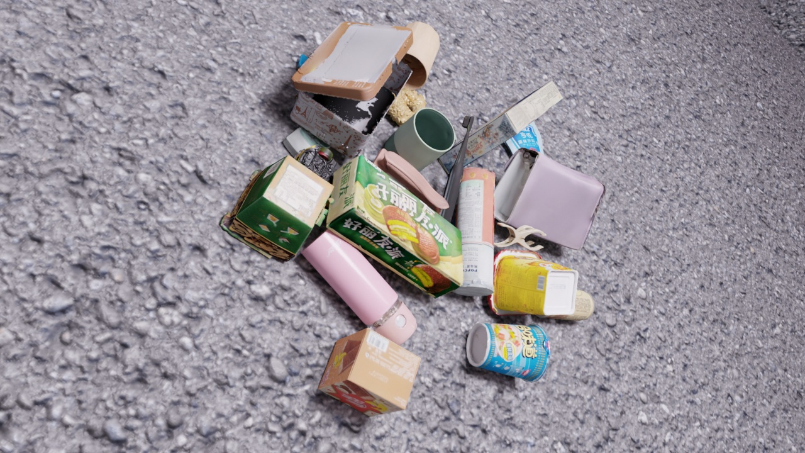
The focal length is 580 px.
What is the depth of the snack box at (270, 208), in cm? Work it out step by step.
Edge pixels: (310, 169), (252, 248)
True size parallel to the image plane ≈ 13.7 cm
Size in the image = sqrt((310 - 252)^2 + (248 - 169)^2) = 98 px
Distance from the camera = focal length * true size / size in the image = 580 * 13.7 / 98 = 81.1 cm
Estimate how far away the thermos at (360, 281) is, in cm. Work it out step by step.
Edge pixels: (317, 237), (407, 338)
True size parallel to the image plane ≈ 19.8 cm
Size in the image = sqrt((407 - 317)^2 + (338 - 237)^2) = 135 px
Distance from the camera = focal length * true size / size in the image = 580 * 19.8 / 135 = 85.1 cm
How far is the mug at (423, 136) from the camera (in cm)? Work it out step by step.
Edge pixels: (400, 156), (446, 118)
True size parallel to the image plane ≈ 10.3 cm
Size in the image = sqrt((446 - 400)^2 + (156 - 118)^2) = 60 px
Distance from the camera = focal length * true size / size in the image = 580 * 10.3 / 60 = 99.6 cm
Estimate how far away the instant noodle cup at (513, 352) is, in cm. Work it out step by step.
Edge pixels: (468, 335), (550, 356)
True size parallel to the image plane ≈ 13.8 cm
Size in the image = sqrt((550 - 468)^2 + (356 - 335)^2) = 85 px
Distance from the camera = focal length * true size / size in the image = 580 * 13.8 / 85 = 94.2 cm
